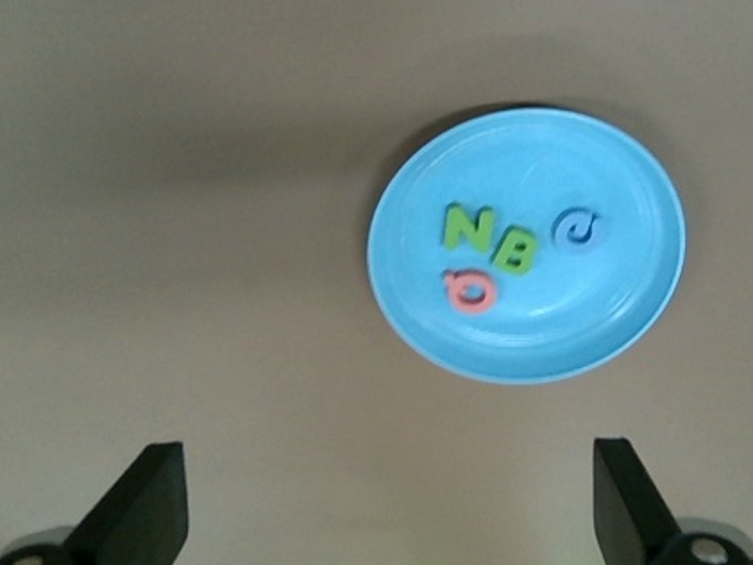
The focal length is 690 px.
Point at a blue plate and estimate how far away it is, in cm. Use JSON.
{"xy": [528, 236], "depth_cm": 44.4}
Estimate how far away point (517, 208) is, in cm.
44.4
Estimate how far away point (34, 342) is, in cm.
50.2
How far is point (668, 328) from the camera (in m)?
0.488
